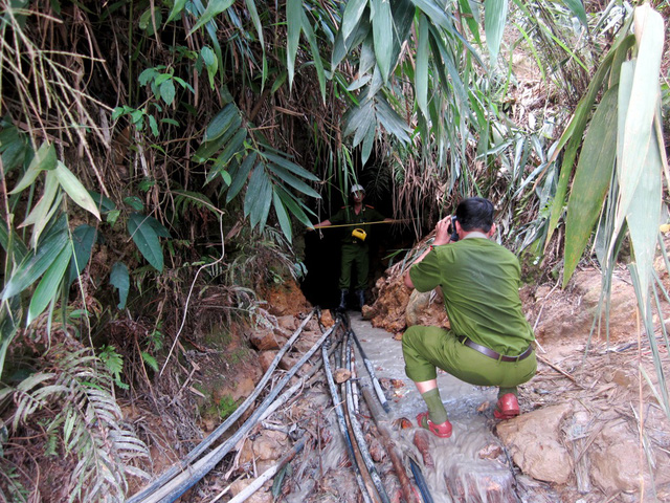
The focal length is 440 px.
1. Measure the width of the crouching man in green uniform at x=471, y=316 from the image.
Around 0.54 metres
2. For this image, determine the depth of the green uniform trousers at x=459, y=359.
Around 2.10 metres
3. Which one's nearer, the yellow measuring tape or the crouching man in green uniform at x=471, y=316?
The crouching man in green uniform
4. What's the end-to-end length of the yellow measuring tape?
Around 1.17 metres
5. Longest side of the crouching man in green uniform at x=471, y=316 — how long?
Around 1.14 metres
